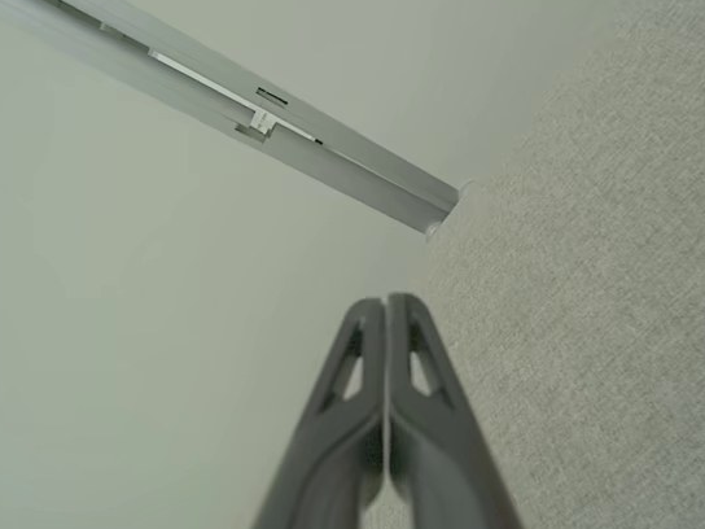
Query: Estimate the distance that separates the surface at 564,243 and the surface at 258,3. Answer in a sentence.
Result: A string stretched from the surface at 564,243 to the surface at 258,3 would measure 481 mm.
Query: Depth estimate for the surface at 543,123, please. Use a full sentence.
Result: The distance from the camera to the surface at 543,123 comes out to 373 mm.
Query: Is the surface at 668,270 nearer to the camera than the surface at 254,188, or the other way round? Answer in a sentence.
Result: Weighing the surface at 254,188 against the surface at 668,270 for camera distance, the nearer is the surface at 668,270.
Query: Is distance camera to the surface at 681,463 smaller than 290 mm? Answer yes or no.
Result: yes
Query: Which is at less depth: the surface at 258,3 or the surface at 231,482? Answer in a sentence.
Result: In the comparison between the surface at 258,3 and the surface at 231,482, the closer to the camera is the surface at 258,3.
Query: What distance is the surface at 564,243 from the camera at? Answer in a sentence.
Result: The image puts the surface at 564,243 at a depth of 288 mm.
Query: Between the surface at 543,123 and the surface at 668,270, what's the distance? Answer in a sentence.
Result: From the surface at 543,123 to the surface at 668,270 it is 171 mm.
